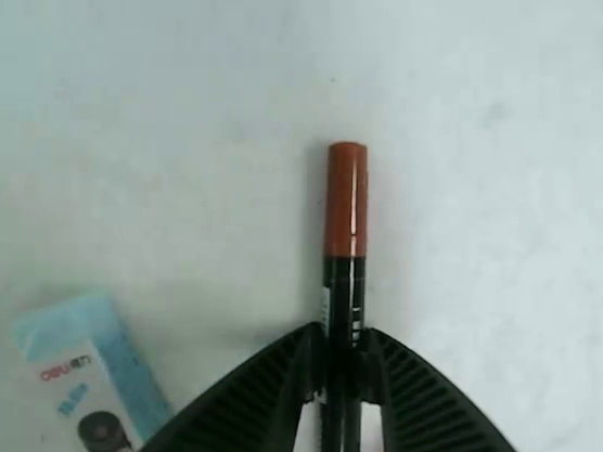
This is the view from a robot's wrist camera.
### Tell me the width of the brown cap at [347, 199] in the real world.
0.010 metres.

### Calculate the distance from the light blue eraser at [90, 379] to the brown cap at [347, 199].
0.075 metres.

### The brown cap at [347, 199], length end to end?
0.029 metres.

